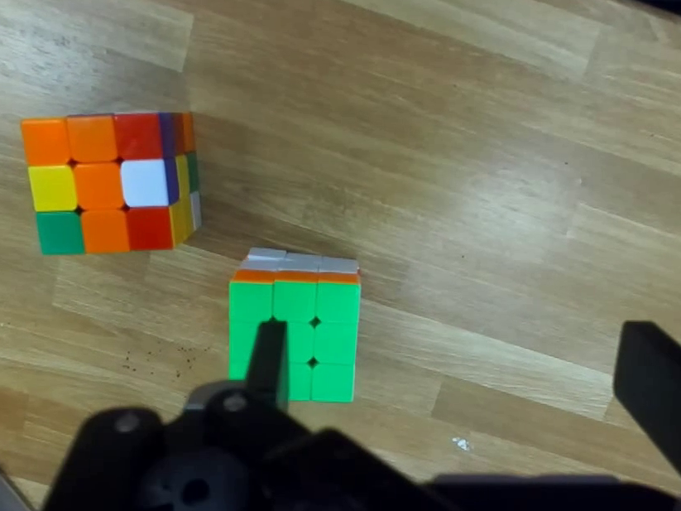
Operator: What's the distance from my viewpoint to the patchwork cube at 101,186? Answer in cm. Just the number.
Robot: 24.6
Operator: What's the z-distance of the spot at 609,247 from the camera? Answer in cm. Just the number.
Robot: 31.5
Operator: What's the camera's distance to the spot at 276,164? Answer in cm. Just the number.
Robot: 30.3
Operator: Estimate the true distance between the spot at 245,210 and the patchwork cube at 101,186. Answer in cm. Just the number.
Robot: 8.0
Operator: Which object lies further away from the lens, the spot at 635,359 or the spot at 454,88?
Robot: spot at 454,88
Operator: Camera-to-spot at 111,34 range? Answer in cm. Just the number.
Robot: 28.9
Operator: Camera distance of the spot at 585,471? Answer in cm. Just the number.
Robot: 35.7
